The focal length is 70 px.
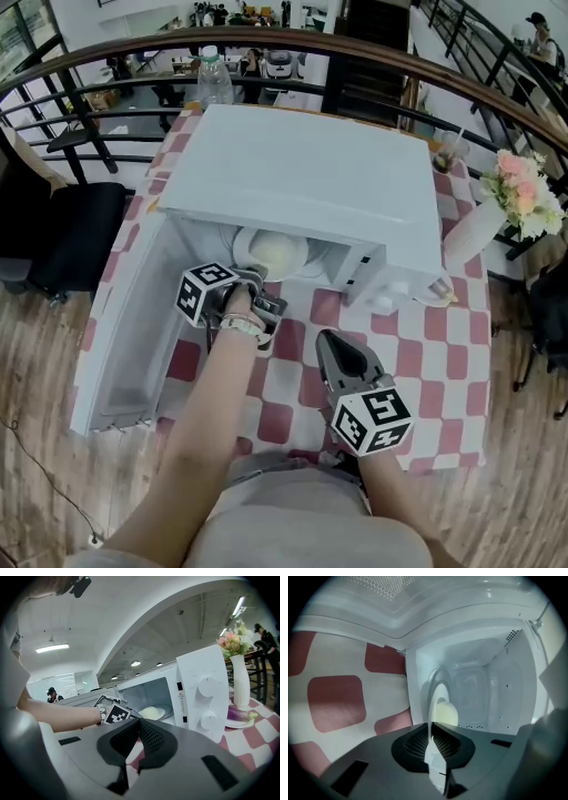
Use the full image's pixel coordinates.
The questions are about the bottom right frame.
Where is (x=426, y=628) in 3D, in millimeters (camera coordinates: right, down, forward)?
(-2, -79, 68)

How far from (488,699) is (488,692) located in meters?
0.03

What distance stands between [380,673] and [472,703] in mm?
352

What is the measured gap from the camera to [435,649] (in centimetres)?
11.4

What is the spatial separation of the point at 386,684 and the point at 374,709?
4.8cm

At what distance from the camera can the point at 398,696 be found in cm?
12.5

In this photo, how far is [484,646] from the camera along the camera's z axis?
4.54 inches

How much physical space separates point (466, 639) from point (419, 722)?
161 mm

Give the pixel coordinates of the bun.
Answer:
(446, 713)

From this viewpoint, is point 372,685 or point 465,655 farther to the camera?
point 465,655

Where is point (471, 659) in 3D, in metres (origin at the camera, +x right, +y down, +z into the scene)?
(0.159, -0.113, 0.211)

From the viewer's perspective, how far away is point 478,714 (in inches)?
10.17

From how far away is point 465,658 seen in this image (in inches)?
8.30

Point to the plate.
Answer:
(439, 691)

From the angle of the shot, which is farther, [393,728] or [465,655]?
[465,655]

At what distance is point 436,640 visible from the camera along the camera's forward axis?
0.08 m

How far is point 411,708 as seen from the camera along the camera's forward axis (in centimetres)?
12.3

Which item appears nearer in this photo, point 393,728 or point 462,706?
point 393,728

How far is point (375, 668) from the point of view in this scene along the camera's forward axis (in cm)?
9.0
